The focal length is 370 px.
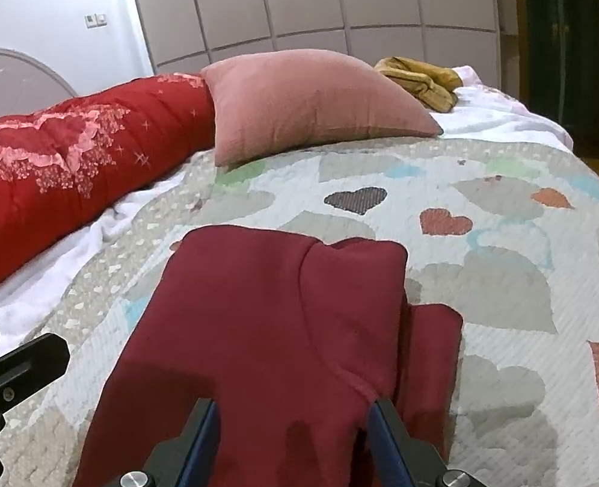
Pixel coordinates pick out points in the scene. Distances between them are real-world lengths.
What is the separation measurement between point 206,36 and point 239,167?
6.252 feet

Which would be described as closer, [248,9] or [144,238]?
[144,238]

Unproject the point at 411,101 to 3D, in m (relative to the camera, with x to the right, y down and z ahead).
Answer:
(0.206, -0.272, 0.638)

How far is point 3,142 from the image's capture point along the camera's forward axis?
0.493 metres

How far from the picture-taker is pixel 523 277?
29.4 centimetres

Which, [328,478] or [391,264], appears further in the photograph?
[391,264]

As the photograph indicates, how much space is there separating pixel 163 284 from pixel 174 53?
2.357 metres

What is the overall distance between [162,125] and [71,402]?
56.9cm

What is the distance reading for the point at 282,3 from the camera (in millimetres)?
1818

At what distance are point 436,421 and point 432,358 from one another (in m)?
0.044

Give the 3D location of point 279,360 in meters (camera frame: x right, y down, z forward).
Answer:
(-0.011, 0.063, 0.192)

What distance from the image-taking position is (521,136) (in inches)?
24.88

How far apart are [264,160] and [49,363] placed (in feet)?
1.685

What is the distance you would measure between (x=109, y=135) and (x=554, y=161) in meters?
0.775

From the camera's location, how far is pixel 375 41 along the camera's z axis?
1849 mm

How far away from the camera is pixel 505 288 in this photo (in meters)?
0.286

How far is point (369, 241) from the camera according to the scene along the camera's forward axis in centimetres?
27.2

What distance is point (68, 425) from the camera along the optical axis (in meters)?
0.224

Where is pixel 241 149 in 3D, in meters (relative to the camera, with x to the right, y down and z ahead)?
(-0.090, -0.152, 0.577)

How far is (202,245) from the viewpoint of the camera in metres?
0.292

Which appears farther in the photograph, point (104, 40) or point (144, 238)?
point (104, 40)

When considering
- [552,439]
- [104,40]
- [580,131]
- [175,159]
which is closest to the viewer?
[552,439]

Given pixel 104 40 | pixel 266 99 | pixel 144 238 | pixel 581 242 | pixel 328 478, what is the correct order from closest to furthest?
pixel 328 478
pixel 581 242
pixel 144 238
pixel 266 99
pixel 104 40
